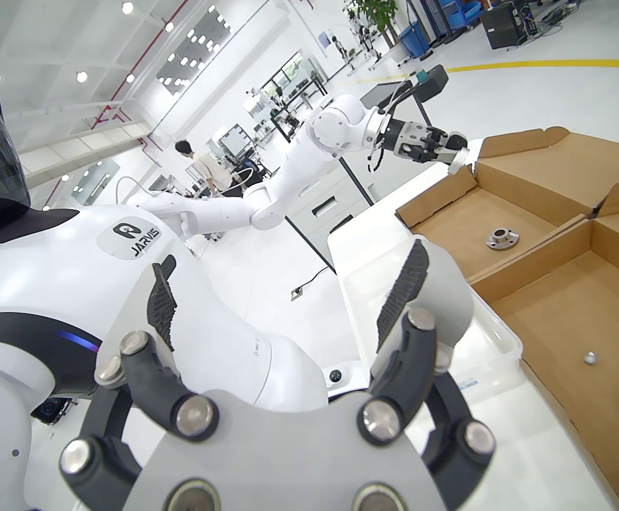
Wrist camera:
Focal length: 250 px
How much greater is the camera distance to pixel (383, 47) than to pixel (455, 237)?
That's about 3.631 m.
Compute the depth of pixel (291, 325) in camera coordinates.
Depth: 2.060 m.
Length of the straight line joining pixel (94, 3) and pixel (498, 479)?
Just about 5.870 m.
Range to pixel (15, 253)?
Looks like 0.251 m.
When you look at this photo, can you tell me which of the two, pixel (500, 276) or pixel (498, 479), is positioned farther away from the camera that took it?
I'd go with pixel (500, 276).
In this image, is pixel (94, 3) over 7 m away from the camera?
No
